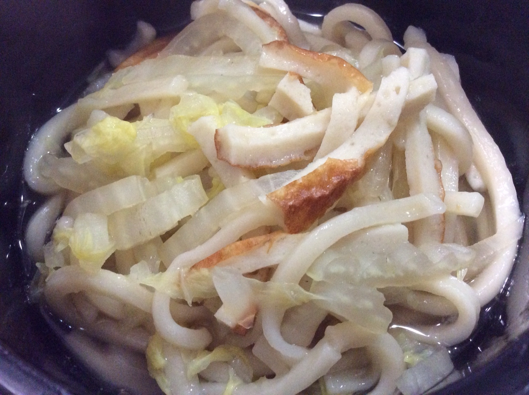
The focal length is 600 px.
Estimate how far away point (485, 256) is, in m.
0.14
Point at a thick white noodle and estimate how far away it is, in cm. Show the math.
Position in the image: (482, 162)
Edge pixels: (416, 28), (501, 286)
Size in pixels = sqrt((501 - 416)^2 + (286 - 28)^2) = 272 px
True size: about 7.0 cm
Distance = focal length * true size / size in pixels = 600 * 7.0 / 272 = 15.4 cm
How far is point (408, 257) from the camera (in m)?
0.13
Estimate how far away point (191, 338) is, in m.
0.13
